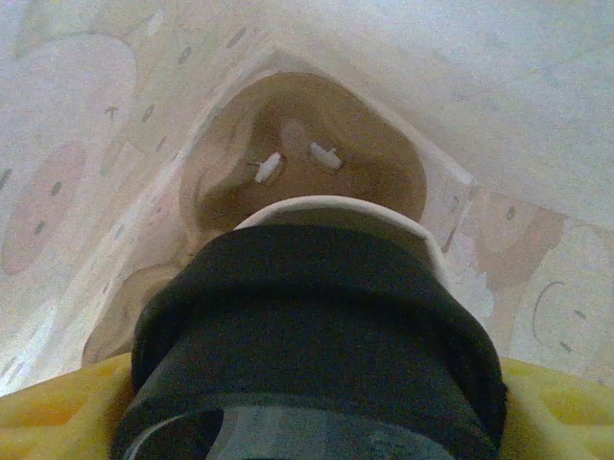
Operator: Who is nearer to the camera, the takeout coffee at <317, 306> or the spot at pixel <335, 167>?
Robot: takeout coffee at <317, 306>
Operator: Calculate the distance from the spot at pixel <106, 428> to the takeout coffee at <317, 306>. Report lengths in inches. Roughly is fine. Number only.
Robot: 2
Operator: is the camera less than 1.2 inches away from the spot at pixel <106, 428>
Write 1 for yes and 0 for no.
Robot: 0
Operator: How far away from the viewer does the spot at pixel <438, 400> sit, in inches? Roughly is fine. Number only.
Robot: 2
Operator: Camera-to-spot at pixel <220, 280> range, in inches? Roughly is fine. Number only.
Robot: 3
Operator: Checking: how far is the spot at pixel <335, 167> from the spot at pixel <459, 181>, in inches? Roughly is fine. Number only.
Robot: 3
